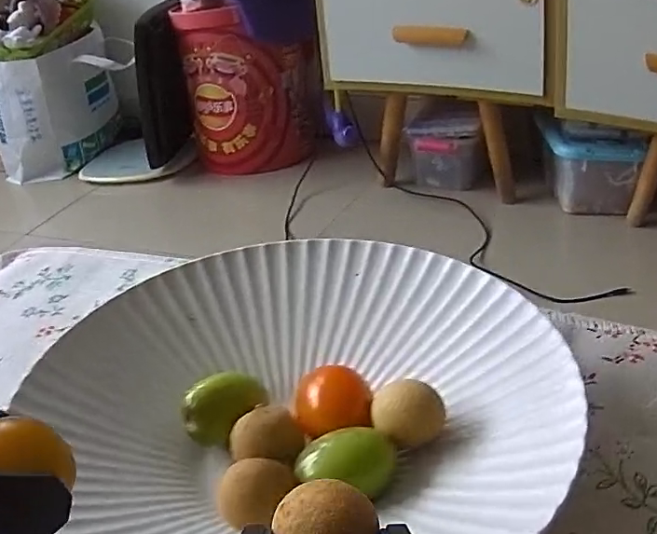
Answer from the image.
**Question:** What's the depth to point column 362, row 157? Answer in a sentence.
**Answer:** The range from the camera to point column 362, row 157 is 1.36 m.

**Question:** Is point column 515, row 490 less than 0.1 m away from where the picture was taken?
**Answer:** no

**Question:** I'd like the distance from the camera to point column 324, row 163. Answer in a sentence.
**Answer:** The photo places point column 324, row 163 at a depth of 1.34 m.

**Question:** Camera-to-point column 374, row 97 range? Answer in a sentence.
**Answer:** The photo places point column 374, row 97 at a depth of 1.22 m.

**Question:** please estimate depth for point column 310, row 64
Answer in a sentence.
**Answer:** The camera is separated from point column 310, row 64 by 1.36 m.

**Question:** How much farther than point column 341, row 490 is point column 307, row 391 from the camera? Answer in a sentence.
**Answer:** Point column 307, row 391 is farther from the camera than point column 341, row 490 by 0.11 m.

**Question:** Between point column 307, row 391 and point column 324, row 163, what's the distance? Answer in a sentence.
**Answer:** Going straight from point column 307, row 391 to point column 324, row 163 covers 1.12 m.

